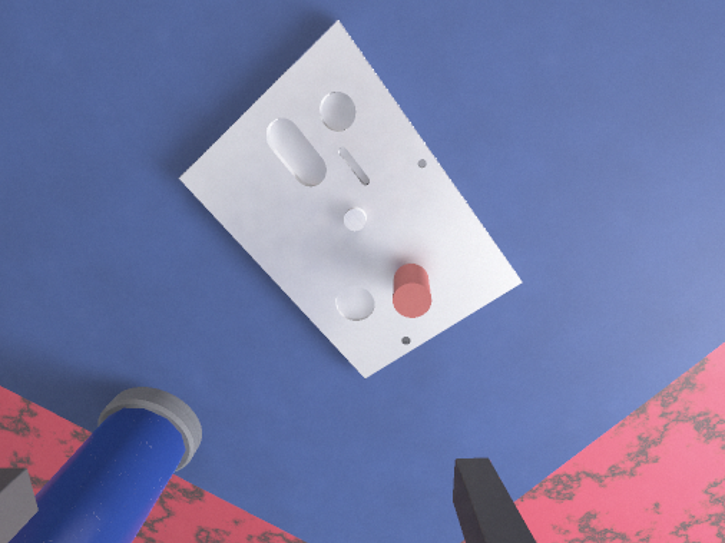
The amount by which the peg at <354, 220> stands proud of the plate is 6 mm.
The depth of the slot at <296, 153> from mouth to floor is 8 mm.
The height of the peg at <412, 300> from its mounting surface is 35 mm.
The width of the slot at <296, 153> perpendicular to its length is 23 mm.
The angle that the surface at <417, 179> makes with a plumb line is 90°.
